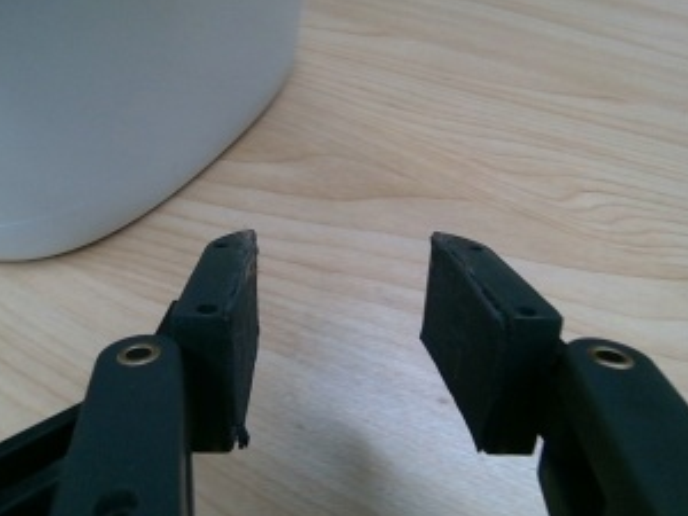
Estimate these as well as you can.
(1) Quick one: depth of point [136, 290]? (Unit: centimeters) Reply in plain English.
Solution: Relative to the camera, point [136, 290] sits at a depth of 15.1 centimeters.
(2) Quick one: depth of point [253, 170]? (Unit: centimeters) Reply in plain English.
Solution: Relative to the camera, point [253, 170] sits at a depth of 18.7 centimeters.
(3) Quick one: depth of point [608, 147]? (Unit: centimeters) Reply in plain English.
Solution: Relative to the camera, point [608, 147] sits at a depth of 22.0 centimeters.
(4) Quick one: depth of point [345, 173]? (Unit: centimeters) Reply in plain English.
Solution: Relative to the camera, point [345, 173] sits at a depth of 19.2 centimeters.
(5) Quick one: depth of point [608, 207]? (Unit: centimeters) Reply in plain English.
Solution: Relative to the camera, point [608, 207] sits at a depth of 19.9 centimeters.
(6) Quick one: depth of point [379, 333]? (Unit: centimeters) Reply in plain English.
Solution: Relative to the camera, point [379, 333] sits at a depth of 15.3 centimeters.
